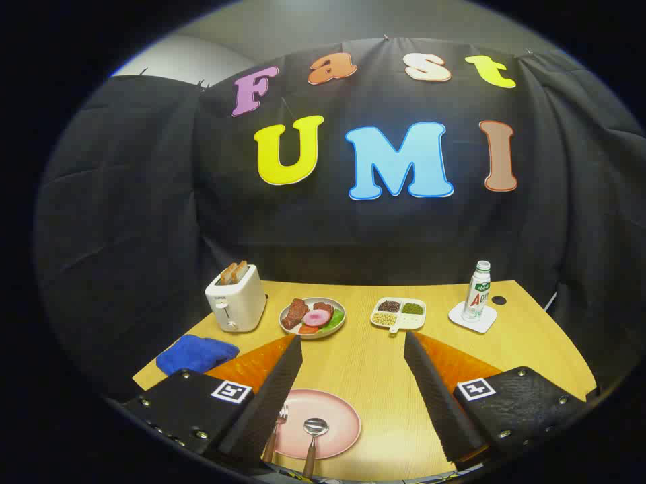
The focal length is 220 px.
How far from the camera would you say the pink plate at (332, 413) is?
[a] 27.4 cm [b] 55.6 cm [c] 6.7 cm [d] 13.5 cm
a

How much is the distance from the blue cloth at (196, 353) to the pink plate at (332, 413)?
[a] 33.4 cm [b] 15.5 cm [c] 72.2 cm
a

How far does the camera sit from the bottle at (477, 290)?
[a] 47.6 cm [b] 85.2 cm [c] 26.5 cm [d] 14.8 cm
a

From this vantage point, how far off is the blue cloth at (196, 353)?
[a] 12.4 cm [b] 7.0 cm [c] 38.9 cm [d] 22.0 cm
c

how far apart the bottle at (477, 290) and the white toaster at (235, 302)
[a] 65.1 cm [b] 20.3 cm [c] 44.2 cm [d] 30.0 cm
a

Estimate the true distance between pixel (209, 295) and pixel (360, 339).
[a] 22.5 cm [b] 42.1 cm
b

